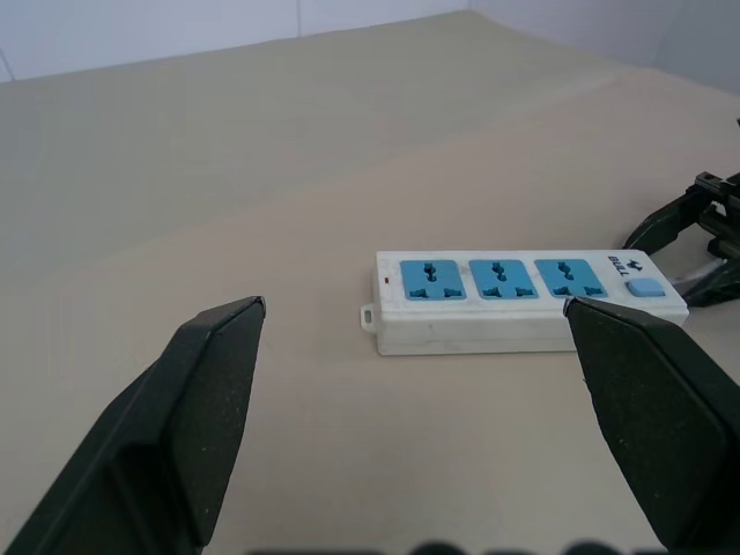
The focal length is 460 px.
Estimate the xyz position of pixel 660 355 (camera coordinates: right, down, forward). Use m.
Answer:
(0.045, 0.012, 0.070)

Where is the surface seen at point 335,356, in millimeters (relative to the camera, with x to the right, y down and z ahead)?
(-19, 42, 249)

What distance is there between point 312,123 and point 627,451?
1.433ft

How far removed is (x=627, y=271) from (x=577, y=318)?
19.8 centimetres

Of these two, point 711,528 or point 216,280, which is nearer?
point 711,528

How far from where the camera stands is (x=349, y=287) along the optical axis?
28.8 centimetres

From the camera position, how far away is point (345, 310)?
27.3 cm

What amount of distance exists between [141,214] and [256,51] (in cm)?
38.5

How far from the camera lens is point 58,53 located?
46.1 centimetres

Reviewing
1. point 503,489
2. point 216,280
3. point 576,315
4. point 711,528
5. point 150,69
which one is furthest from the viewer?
point 150,69

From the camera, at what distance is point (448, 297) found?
0.24 meters

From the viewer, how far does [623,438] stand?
0.08 m

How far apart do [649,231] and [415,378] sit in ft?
0.65

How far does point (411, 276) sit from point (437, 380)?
5.7cm

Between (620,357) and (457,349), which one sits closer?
(620,357)

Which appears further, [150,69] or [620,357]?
[150,69]

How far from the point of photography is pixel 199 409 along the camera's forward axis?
67mm

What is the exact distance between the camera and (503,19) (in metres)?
0.81

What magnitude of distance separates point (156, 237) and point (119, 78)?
31.2 cm

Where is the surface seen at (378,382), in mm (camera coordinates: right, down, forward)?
(5, 54, 239)

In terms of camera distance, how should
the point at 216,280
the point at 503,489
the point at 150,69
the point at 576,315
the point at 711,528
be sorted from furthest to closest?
the point at 150,69
the point at 216,280
the point at 503,489
the point at 576,315
the point at 711,528

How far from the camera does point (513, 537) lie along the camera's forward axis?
0.19 m

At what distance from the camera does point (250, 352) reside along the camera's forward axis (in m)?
0.09
